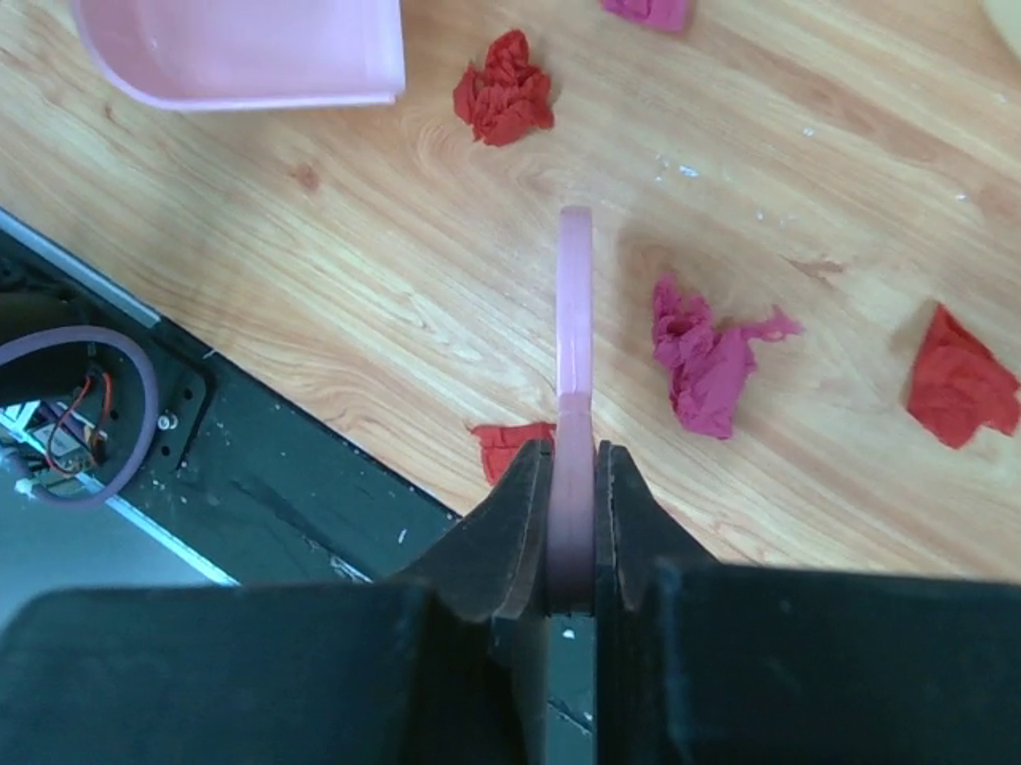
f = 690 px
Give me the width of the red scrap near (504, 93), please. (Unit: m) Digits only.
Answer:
0.045
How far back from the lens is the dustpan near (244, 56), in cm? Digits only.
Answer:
30.1
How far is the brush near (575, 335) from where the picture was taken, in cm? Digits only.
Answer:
15.4
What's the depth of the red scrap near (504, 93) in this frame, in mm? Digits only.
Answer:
304
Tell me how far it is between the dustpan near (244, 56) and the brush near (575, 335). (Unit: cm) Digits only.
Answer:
24.6
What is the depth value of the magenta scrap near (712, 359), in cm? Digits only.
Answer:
31.5
